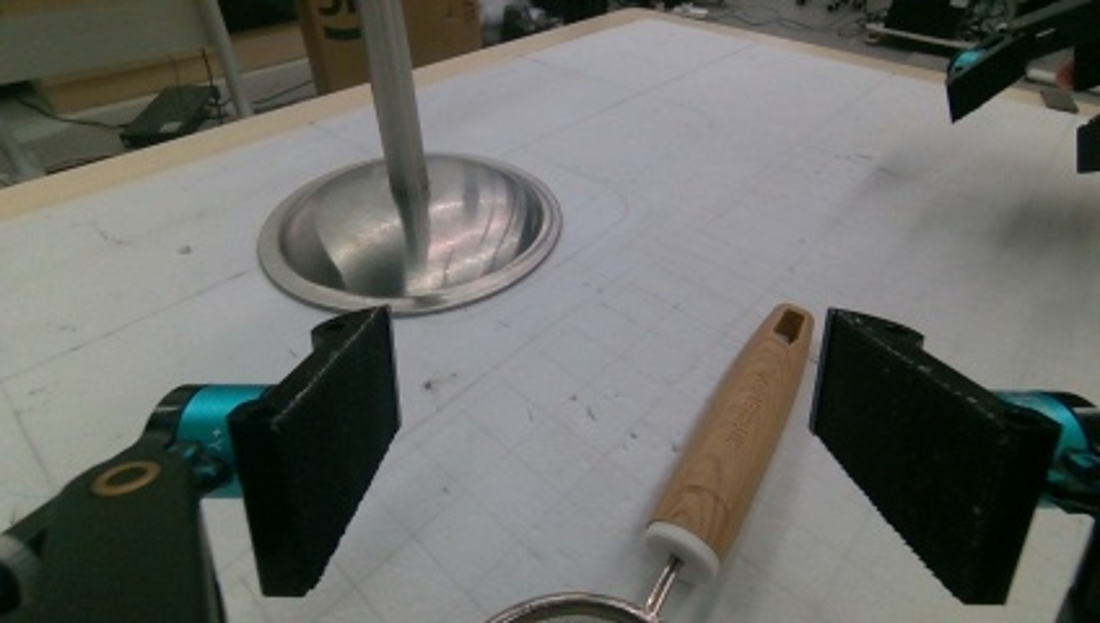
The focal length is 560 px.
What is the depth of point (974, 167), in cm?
34.9
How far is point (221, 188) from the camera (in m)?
0.312
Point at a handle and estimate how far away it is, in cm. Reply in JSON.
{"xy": [701, 512], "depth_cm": 14.4}
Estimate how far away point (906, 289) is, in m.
0.257
